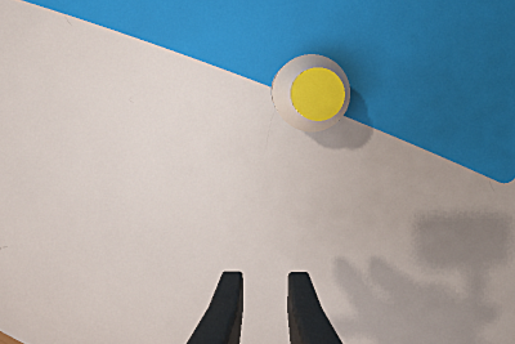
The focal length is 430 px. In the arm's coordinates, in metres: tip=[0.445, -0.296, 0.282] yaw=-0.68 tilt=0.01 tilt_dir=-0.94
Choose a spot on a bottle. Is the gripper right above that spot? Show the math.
Bottle: at (310, 93)
Going straight down, the gripper lands at: (263, 181)
Offset right in the image ≈ 0.025 m
Offset up in the image ≈ 0.074 m
Image right, in the arm's axes = (cos(yaw), sin(yaw)) = (cos(-0.68), sin(-0.68)) = (0.778, -0.629)
Image up, in the arm's axes = (-sin(yaw), cos(yaw)) = (0.629, 0.778)
Move = offset right × image right + offset up × image up = 0.025 × (0.778, -0.629) + 0.074 × (0.629, 0.778) = (0.066, 0.042) m
Target = tip + move = (0.445, -0.296) + (0.066, 0.042) = (0.511, -0.254) m
Length of the move = √(0.066² + 0.042²) = 0.078 m
Lined up (within 0.02 m)? 0.078 ≥ 0.02, so no
